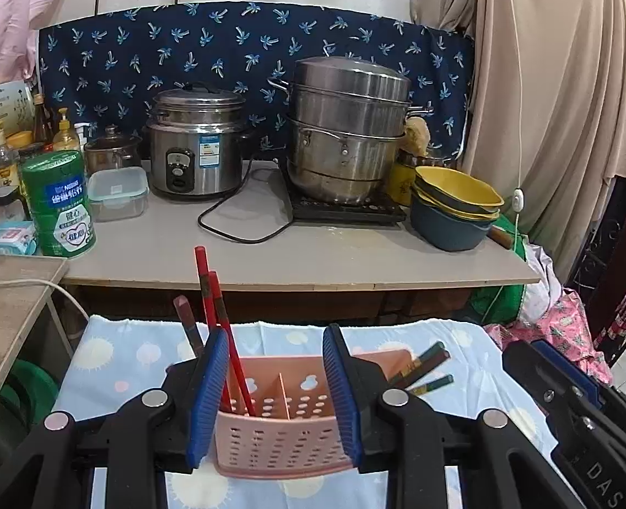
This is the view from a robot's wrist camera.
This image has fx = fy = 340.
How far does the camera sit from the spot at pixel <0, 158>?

53.9 cm

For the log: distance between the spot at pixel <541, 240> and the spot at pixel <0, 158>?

182.6 cm

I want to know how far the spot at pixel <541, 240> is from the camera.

116.2 cm

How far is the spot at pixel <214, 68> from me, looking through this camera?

86.0 cm

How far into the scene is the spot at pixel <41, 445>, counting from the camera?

5.1 cm

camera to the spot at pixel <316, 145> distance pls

70.9 cm

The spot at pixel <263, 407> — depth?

31.5 cm

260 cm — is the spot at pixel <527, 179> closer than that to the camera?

yes

